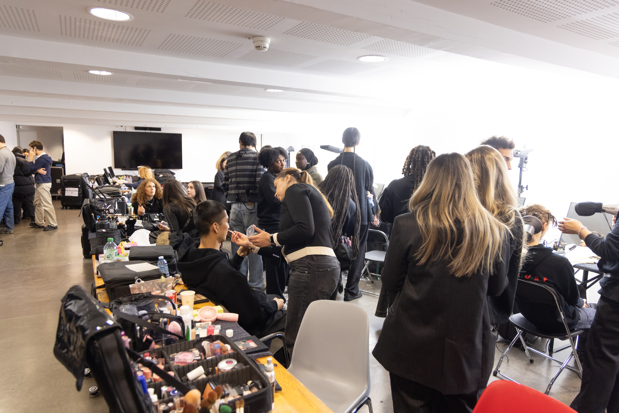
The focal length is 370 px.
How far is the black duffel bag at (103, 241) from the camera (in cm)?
386.9
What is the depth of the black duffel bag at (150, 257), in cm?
272.1
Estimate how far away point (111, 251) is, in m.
2.887
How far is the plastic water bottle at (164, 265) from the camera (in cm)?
257.8
